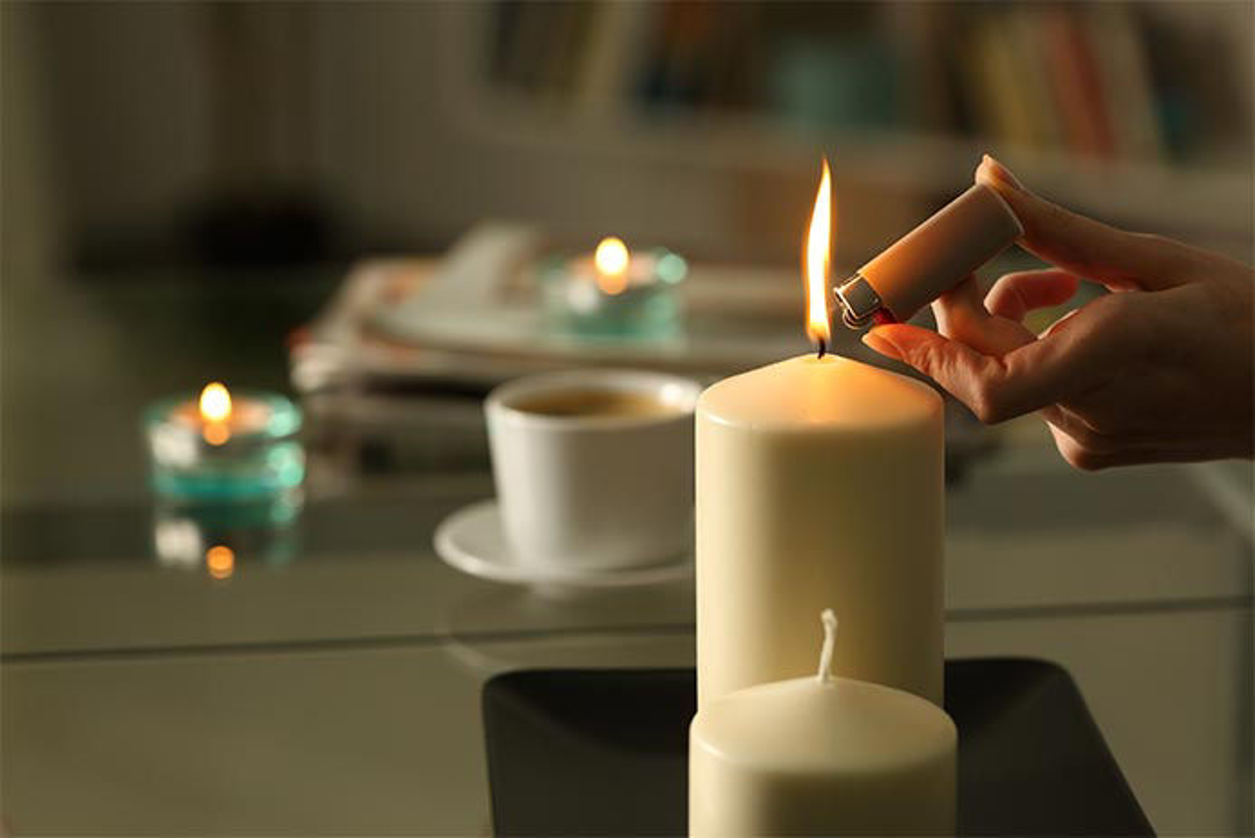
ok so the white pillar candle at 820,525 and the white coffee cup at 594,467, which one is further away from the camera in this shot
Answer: The white coffee cup.
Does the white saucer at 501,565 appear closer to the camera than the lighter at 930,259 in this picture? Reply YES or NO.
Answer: NO.
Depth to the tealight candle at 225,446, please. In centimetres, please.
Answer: Around 115.8 centimetres.
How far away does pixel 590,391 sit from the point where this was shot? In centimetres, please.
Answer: Around 109.2 centimetres.
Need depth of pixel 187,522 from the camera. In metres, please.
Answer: Around 1.129 metres.
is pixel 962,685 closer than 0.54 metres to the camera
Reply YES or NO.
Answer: NO.
